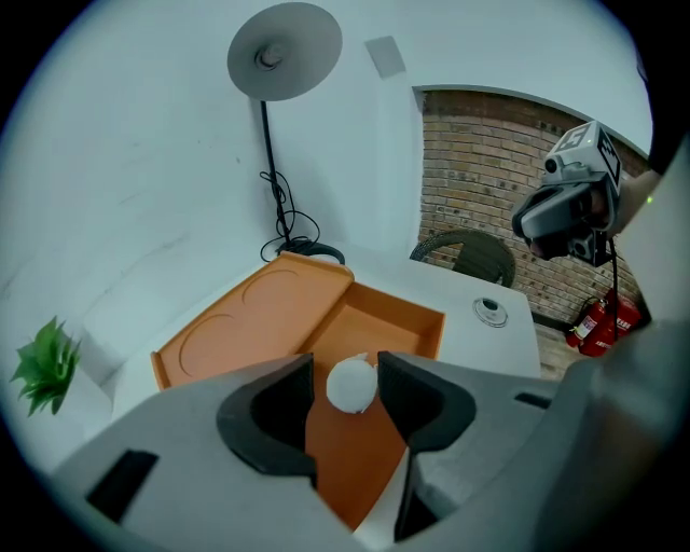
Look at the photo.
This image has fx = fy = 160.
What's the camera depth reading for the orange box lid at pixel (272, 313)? ~6.8 inches
